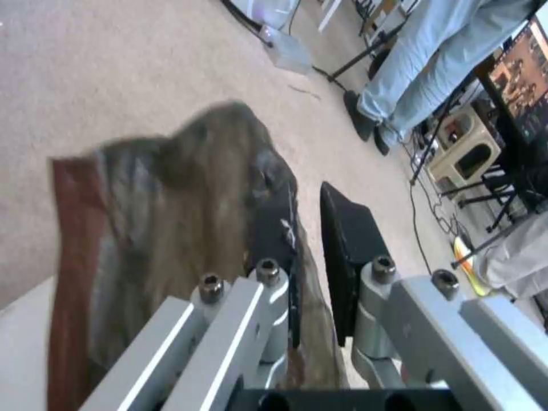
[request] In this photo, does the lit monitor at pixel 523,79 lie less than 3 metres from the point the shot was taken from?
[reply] Yes
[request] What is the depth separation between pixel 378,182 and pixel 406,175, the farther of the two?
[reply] 0.36 metres
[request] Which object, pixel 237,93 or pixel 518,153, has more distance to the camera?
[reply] Pixel 518,153
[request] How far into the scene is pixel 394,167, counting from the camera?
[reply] 1.55 metres
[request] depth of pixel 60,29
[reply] 0.53 metres
